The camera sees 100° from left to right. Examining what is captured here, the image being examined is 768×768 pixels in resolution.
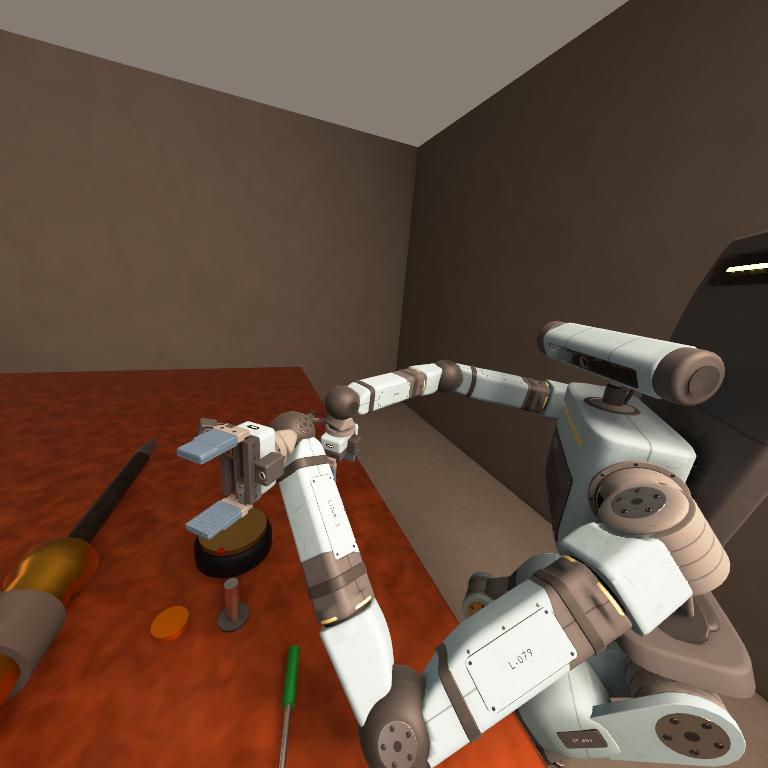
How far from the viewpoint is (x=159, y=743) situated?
1.502ft

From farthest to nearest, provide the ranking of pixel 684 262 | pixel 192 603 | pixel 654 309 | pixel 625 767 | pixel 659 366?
pixel 654 309, pixel 684 262, pixel 625 767, pixel 192 603, pixel 659 366

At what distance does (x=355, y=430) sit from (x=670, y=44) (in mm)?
2350

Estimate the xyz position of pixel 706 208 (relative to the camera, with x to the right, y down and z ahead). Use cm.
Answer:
(143.0, -77.8, 141.7)

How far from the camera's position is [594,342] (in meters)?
0.621

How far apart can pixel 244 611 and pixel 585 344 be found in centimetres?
86.5

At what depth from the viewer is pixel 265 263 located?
11.159ft

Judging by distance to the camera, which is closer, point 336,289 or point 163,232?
point 163,232

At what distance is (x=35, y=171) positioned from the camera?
2565mm

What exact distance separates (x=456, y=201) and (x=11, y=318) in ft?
13.466

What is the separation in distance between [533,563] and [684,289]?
4.796ft

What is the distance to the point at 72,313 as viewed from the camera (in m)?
2.921

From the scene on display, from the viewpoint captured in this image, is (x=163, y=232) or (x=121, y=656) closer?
(x=121, y=656)

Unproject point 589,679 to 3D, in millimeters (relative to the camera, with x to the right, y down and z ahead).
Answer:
(444, 639, 691)

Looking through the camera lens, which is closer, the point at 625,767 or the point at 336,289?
the point at 625,767

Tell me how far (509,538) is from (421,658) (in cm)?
172.3

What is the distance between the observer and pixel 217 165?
9.826ft

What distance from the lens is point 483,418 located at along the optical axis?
282.4cm

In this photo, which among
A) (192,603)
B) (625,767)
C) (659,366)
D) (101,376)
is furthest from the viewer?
(101,376)

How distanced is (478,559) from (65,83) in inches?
180.14

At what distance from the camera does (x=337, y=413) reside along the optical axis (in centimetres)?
68.4

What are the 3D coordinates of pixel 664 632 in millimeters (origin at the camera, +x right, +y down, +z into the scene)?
(560, 496, 638)

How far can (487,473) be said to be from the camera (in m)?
2.783
